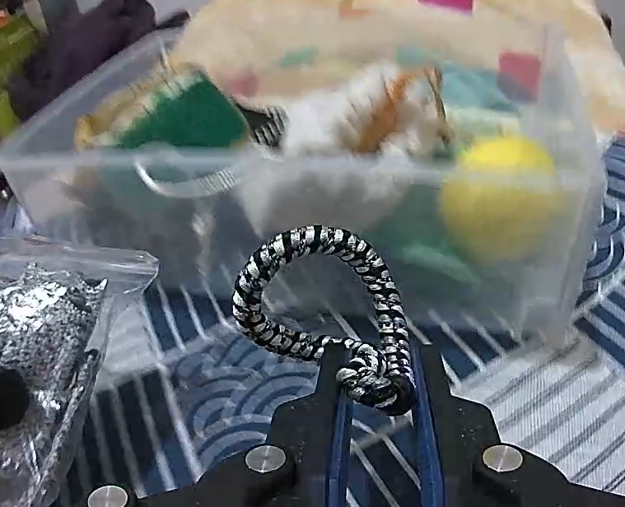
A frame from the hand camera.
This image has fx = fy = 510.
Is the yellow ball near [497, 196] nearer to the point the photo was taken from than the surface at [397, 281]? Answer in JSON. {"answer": true}
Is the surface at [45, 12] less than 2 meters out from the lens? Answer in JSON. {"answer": true}
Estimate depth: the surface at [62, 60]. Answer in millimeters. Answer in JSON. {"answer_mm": 763}
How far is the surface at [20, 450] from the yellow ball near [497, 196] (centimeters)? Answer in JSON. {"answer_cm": 16}
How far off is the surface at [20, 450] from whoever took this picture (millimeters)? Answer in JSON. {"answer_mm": 121}
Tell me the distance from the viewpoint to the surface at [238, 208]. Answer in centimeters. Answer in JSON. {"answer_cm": 17}
